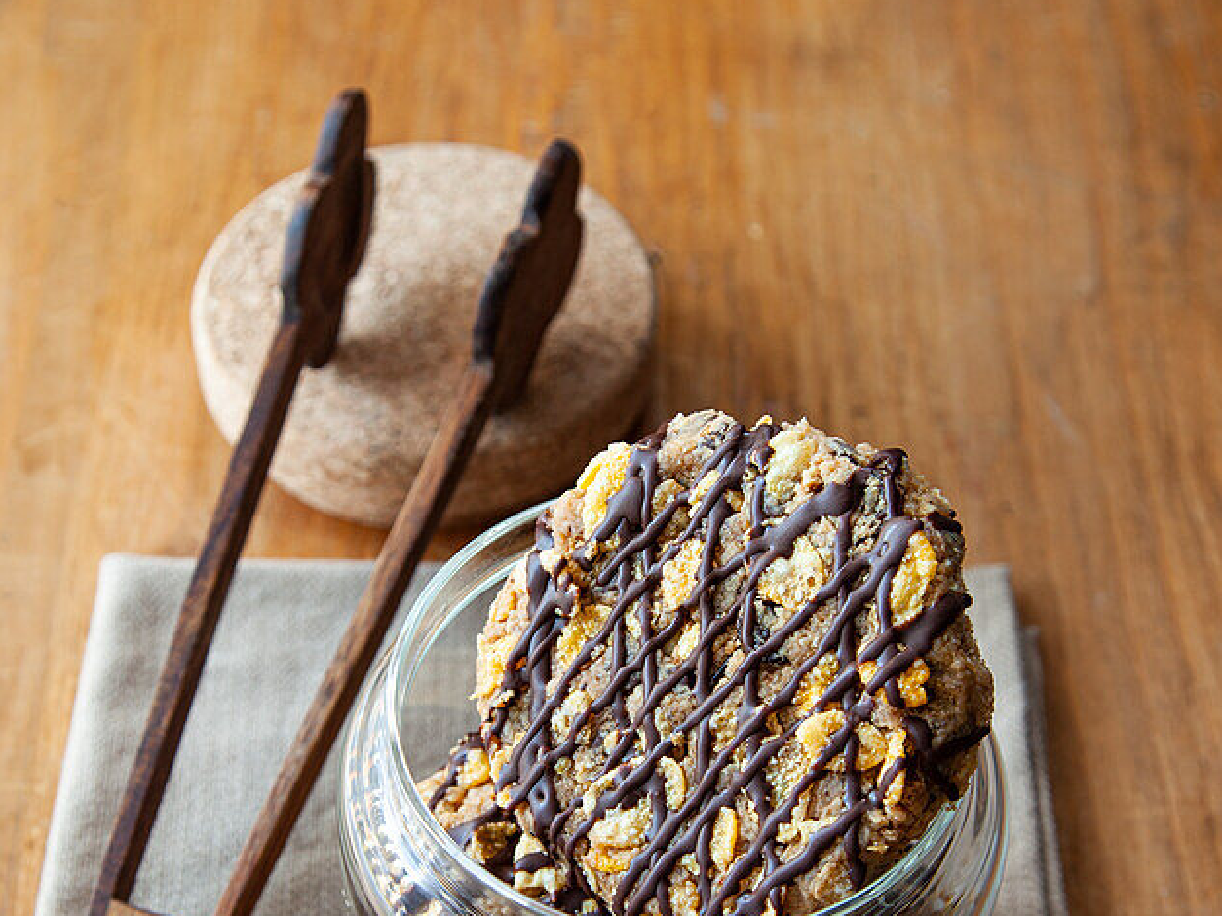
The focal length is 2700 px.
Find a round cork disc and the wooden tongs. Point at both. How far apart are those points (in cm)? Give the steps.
Round cork disc: at (427, 342), depth: about 58.0 cm
Wooden tongs: at (318, 262), depth: about 54.2 cm
Difference in the image plane: about 2.3 cm
Depth difference = 58.0 - 54.2 = 3.8 cm
Total distance = sqrt(difference in the image plane^2 + depth difference^2) = sqrt(2.3^2 + 3.8^2) = 4.4 cm
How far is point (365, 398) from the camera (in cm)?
56.9
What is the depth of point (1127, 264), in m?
0.629
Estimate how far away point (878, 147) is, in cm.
65.1
